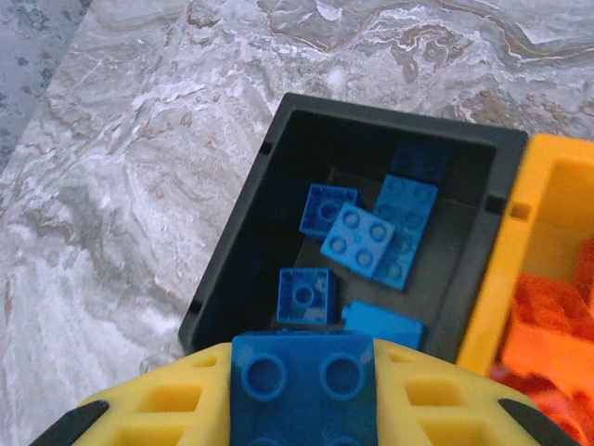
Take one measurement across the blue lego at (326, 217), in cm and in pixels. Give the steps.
True size ≈ 3.5 cm
Endpoints: (321, 240), (335, 187)
Size in pixels = √((335 - 321)² + (240 - 187)²) = 55 px
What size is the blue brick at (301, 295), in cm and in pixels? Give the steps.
True size ≈ 3.4 cm
Endpoints: (279, 295), (335, 296)
Size in pixels = √((335 - 279)² + (296 - 295)²) = 56 px
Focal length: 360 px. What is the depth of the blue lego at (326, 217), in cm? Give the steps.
Distance from the camera = focal length × true size / size in pixels = 360 × 3.5 / 55 = 22.9 cm
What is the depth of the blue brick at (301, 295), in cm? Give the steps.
Distance from the camera = focal length × true size / size in pixels = 360 × 3.4 / 56 = 21.9 cm
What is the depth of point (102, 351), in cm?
29.2
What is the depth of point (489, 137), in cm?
15.3
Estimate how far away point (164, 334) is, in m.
0.28
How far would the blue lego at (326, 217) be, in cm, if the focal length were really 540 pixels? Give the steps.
Distance from the camera = focal length × true size / size in pixels = 540 × 3.5 / 55 = 34.4 cm
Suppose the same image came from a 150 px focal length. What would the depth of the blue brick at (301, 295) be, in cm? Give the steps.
Distance from the camera = focal length × true size / size in pixels = 150 × 3.4 / 56 = 9.1 cm
